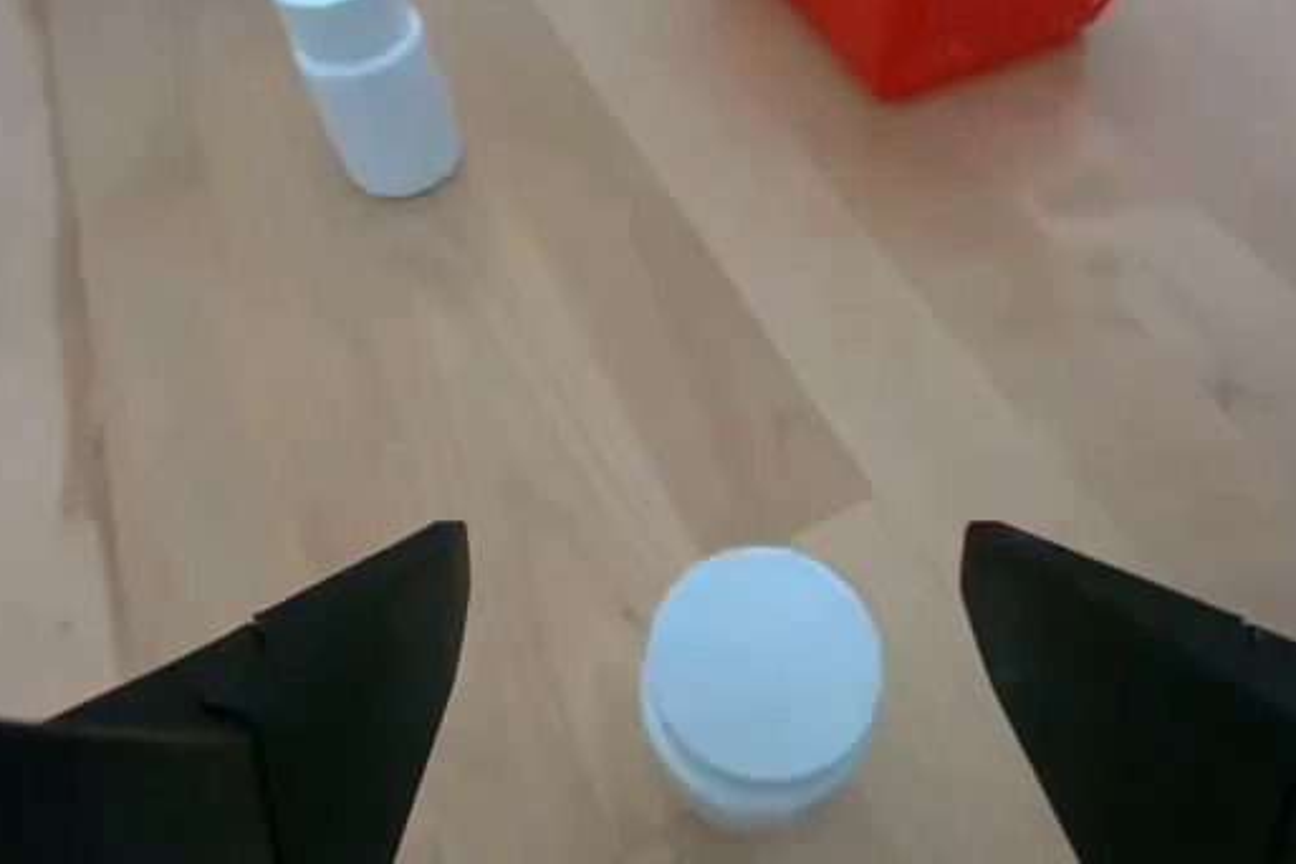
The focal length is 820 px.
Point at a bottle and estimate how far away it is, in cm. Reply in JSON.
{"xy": [372, 79], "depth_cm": 23.8}
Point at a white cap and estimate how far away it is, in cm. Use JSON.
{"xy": [362, 29], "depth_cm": 22.8}
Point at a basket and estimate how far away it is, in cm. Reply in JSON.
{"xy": [923, 18], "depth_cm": 25.5}
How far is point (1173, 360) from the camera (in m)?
0.22
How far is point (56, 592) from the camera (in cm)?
21.3
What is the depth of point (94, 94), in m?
0.32
